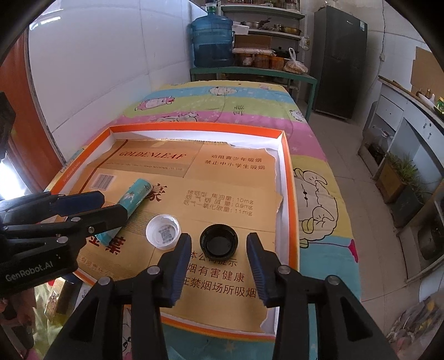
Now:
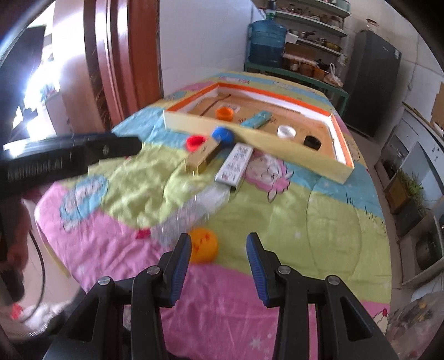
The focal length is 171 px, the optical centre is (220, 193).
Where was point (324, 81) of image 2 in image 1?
[284, 69]
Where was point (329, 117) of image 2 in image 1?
[279, 138]
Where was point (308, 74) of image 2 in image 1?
[265, 65]
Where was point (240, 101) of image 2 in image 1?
[130, 152]
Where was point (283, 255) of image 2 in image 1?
out of view
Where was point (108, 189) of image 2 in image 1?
out of view
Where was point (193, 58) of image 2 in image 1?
[98, 93]
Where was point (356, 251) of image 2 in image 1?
out of view
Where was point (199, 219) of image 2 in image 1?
out of view
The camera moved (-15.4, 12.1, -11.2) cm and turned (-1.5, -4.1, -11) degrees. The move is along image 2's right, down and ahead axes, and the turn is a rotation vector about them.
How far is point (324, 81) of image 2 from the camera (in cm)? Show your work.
Match in image 1: (284, 69)
Lens distortion: too large to triangulate
Depth by eye ≈ 88.4 cm
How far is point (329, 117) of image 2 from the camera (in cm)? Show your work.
Match in image 1: (279, 138)
Lens distortion: too large to triangulate
Depth by eye ≈ 31.5 cm
